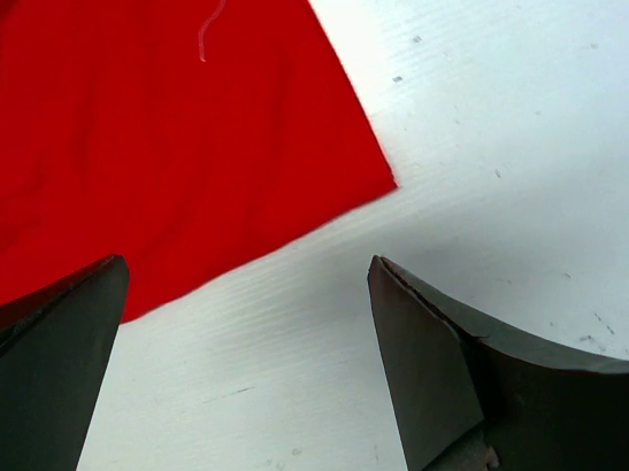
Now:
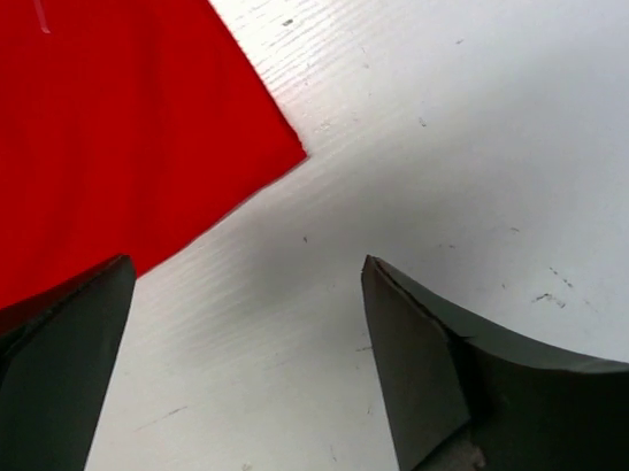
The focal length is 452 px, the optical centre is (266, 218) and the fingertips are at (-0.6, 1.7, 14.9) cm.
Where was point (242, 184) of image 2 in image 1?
[338, 203]
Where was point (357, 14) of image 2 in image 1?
[456, 79]
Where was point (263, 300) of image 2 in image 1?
[337, 304]
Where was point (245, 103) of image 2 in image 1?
[351, 137]
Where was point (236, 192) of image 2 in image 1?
[331, 209]
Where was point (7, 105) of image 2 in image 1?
[159, 114]
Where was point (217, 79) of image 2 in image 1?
[332, 115]
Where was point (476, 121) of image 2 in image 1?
[545, 179]
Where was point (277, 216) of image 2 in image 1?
[362, 234]
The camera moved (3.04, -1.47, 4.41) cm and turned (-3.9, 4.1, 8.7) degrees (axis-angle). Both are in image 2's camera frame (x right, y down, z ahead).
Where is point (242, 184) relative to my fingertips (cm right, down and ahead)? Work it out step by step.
Match in image 1: (338, 203)
Lens distortion: small
Without the rotation = (338, 203) rotated by (3.9, -4.1, -8.7) degrees = (300, 164)
Shift in x = 300 - 242 = 58 px
Pixels from centre = 300 - 266 = 34 px
Depth = (focal length * move right - pixels from centre * move ahead) / shift = (452 * 3.04 - 34 * 4.41) / 58 = (1374.08 - 149.94) / 58 = 1224.14 / 58 = 21.1 cm
Right of the camera = (x - centre x) * depth / focal length = (242 - 266) * 21.1 / 452 = -1.1 cm
Down from the camera = (y - centre y) * depth / focal length = (184 - 218) * 21.1 / 452 = -1.6 cm
From the fingertips = (right, down, depth) - fingertips = (-1.1, -1.6, 21.1) - (-0.6, 1.7, 14.9) = (-0.5, -3.3, 6.2) cm
Between the fingers? no
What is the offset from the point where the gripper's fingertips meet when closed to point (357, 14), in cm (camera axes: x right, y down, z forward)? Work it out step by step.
Match in image 1: (456, 79)
Lens distortion: small
Without the rotation = (456, 79) rotated by (3.9, -4.1, -8.7) degrees = (398, 24)
Shift in x = 398 - 357 = 41 px
Pixels from centre = 398 - 266 = 132 px
Depth = (focal length * move right - pixels from centre * move ahead) / shift = (452 * 3.04 - 132 * 4.41) / 41 = (1374.08 - 582.12) / 41 = 791.96 / 41 = 19.3 cm
Right of the camera = (x - centre x) * depth / focal length = (357 - 266) * 19.3 / 452 = 3.9 cm
Down from the camera = (y - centre y) * depth / focal length = (14 - 218) * 19.3 / 452 = -8.7 cm
From the fingertips = (right, down, depth) - fingertips = (3.9, -8.7, 19.3) - (-0.6, 1.7, 14.9) = (4.5, -10.4, 4.4) cm
Between the fingers? no
